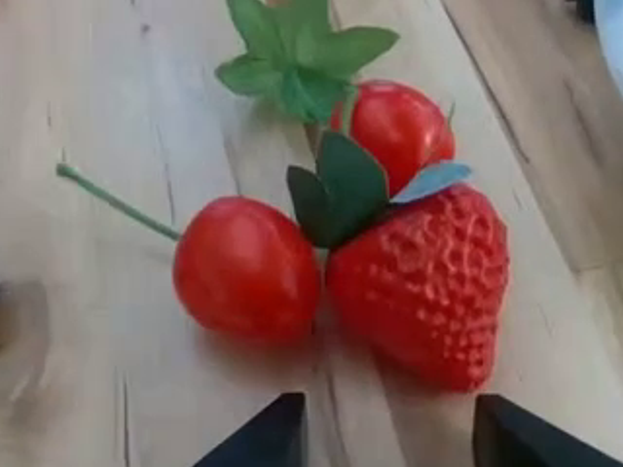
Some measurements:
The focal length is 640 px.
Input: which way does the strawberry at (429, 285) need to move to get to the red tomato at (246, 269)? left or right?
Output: Left.
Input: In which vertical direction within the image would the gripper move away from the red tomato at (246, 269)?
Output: Down.
